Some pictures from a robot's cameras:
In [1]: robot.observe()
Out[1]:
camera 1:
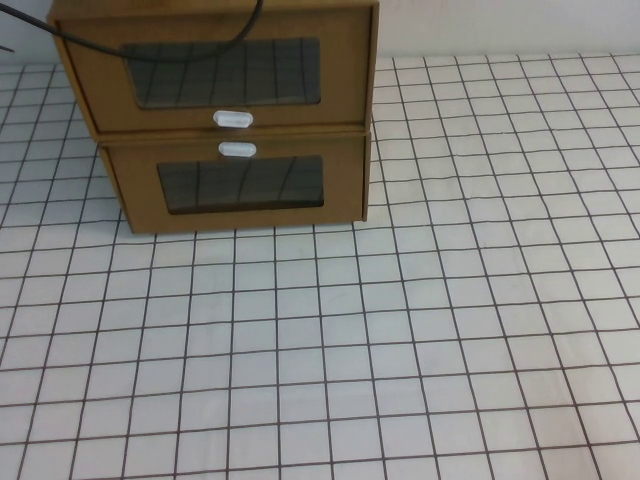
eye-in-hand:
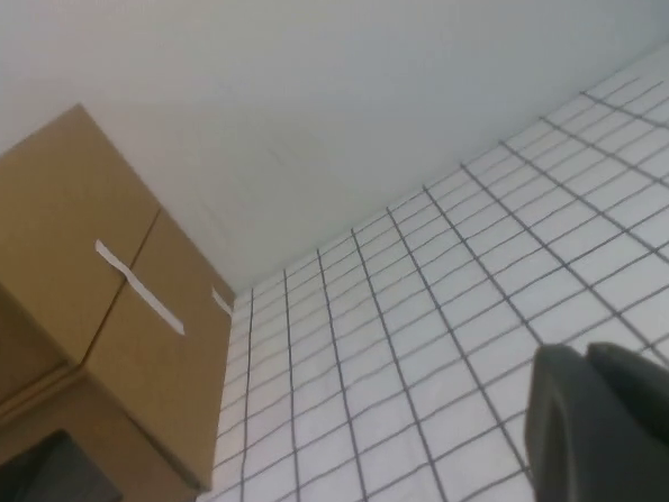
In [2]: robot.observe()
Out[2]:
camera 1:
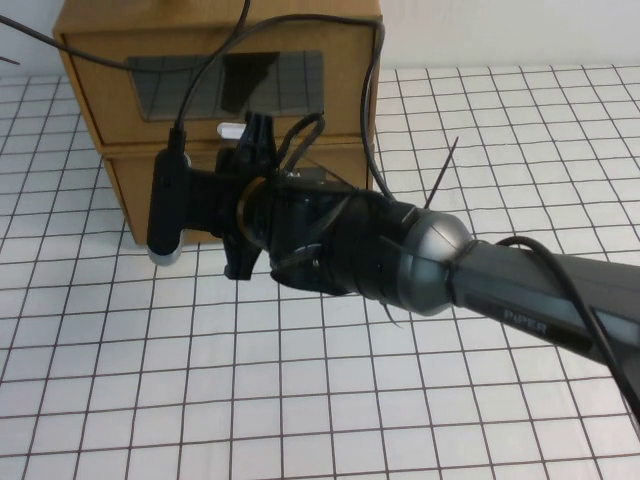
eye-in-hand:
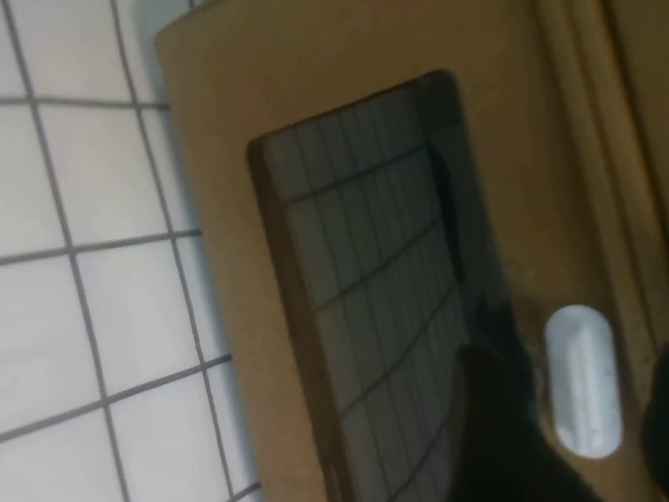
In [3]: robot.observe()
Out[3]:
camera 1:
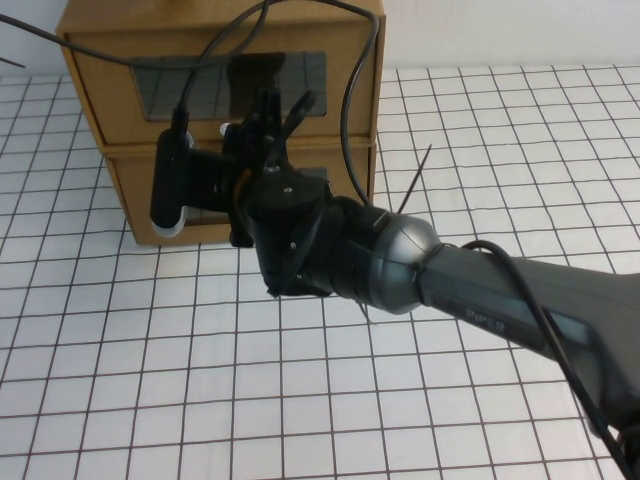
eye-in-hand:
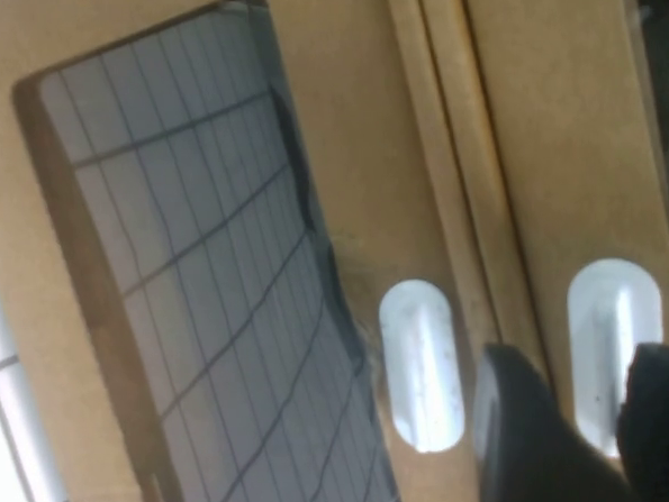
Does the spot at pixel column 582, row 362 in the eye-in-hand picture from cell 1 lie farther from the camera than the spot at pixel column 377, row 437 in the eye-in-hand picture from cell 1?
No.
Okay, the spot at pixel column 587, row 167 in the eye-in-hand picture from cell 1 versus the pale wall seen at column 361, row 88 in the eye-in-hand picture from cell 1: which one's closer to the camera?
The spot at pixel column 587, row 167 in the eye-in-hand picture from cell 1.
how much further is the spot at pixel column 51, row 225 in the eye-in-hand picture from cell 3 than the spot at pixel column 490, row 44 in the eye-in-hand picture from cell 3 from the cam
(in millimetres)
46 millimeters.
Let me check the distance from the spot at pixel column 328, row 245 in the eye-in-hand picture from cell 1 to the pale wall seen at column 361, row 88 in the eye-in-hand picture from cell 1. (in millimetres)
184 millimeters.
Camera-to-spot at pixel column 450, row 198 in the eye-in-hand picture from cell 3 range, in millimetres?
139 millimeters.
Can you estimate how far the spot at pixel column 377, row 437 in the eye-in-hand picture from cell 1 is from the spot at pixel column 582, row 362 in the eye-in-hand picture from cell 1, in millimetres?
367 millimeters.
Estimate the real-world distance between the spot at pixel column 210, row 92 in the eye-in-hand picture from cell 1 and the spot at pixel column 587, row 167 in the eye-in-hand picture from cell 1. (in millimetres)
384 millimeters.
